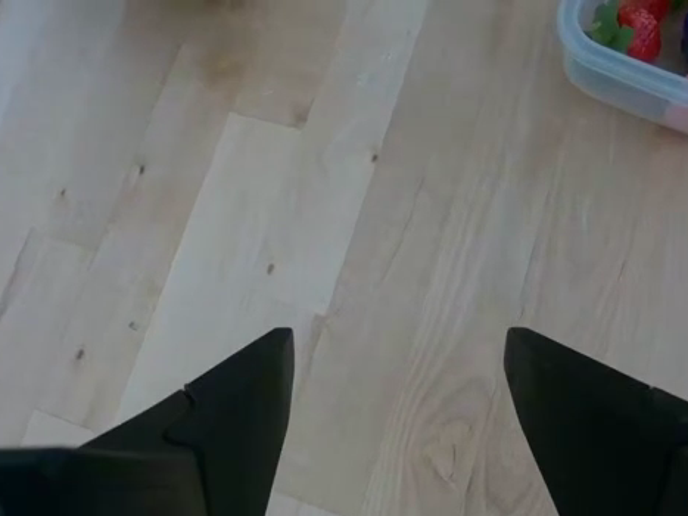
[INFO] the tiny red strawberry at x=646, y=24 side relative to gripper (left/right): right
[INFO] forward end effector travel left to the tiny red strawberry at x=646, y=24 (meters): 0.169
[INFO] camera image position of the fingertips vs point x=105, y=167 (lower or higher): lower
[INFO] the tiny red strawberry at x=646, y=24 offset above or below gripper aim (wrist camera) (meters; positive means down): -0.090
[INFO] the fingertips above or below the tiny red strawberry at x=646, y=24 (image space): below
